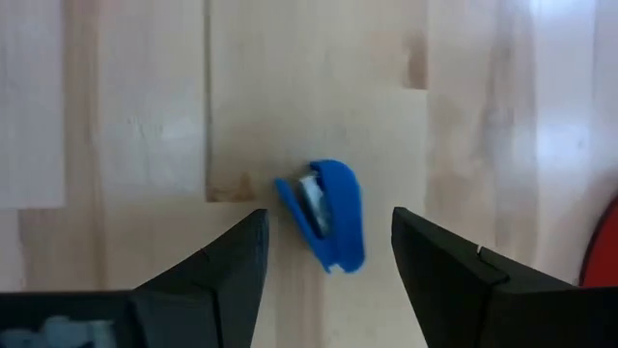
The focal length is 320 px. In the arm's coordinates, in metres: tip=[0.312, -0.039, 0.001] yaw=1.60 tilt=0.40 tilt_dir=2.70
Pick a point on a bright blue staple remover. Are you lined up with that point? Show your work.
Bright blue staple remover: pixel (327, 215)
Going straight down, the gripper lands at: (337, 226)
Offset right in the picture ≈ -0.004 m
Offset up in the picture ≈ 0.004 m
Picture right, in the arm's axes = (cos(yaw), sin(yaw)) = (cos(1.60), sin(1.60)) = (-0.029, 1.000)
Picture up, in the arm's axes = (-sin(yaw), cos(yaw)) = (-1.000, -0.029)
Move = offset right × picture right + offset up × picture up = -0.004 × (-0.029, 1.000) + 0.004 × (-1.000, -0.029) = (-0.004, -0.004) m
Target = tip + move = (0.312, -0.039) + (-0.004, -0.004) = (0.308, -0.043) m
Length of the move = √((-0.004)² + (-0.004)²) = 0.006 m
Lined up (within 0.02 m)? 0.006 < 0.02, so yes
